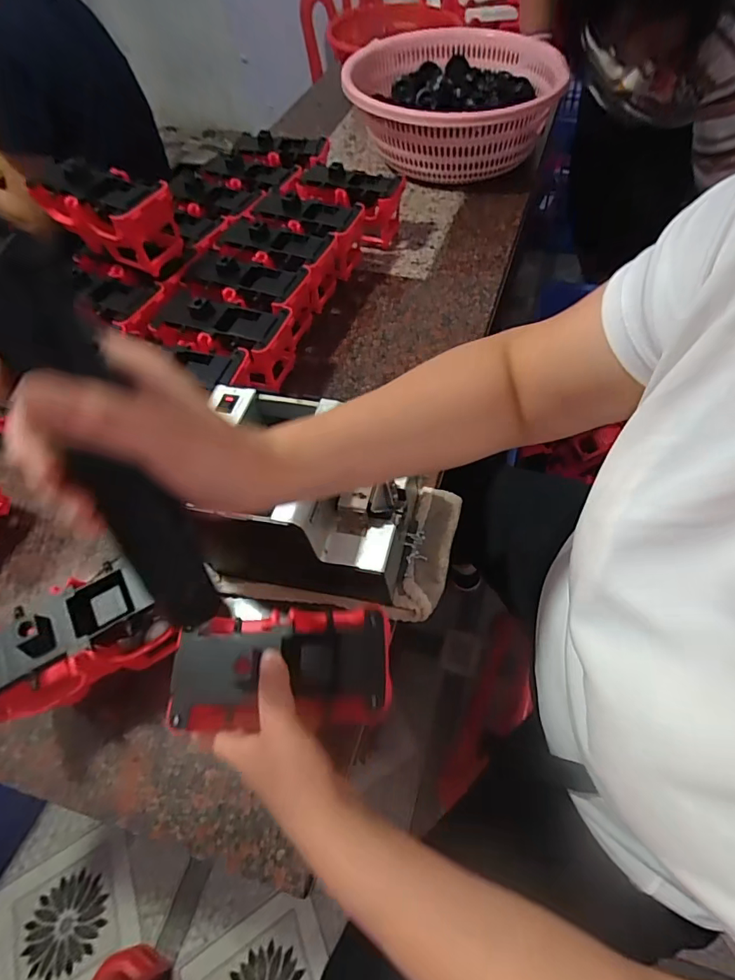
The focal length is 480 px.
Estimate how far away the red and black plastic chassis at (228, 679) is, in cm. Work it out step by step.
Opposite edges: (170, 680), (390, 665)
Actual size ~ 16.2 cm
Apparent size = sqrt((390 - 170)**2 + (680 - 665)**2) = 221 px
Depth = focal length * actual size / apparent size = 480 * 16.2 / 221 = 35.2 cm
